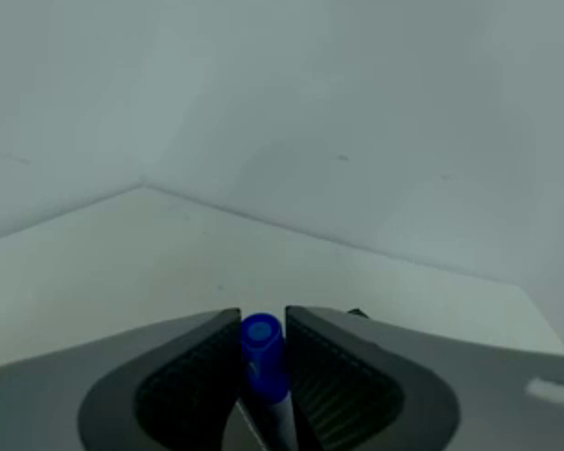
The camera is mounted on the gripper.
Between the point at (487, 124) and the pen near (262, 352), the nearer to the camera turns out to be the pen near (262, 352).
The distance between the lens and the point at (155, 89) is 50.7 centimetres.
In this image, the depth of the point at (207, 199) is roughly 56.5 centimetres.
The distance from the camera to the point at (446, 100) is 38.6 centimetres.
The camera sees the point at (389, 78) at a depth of 39.7 centimetres.
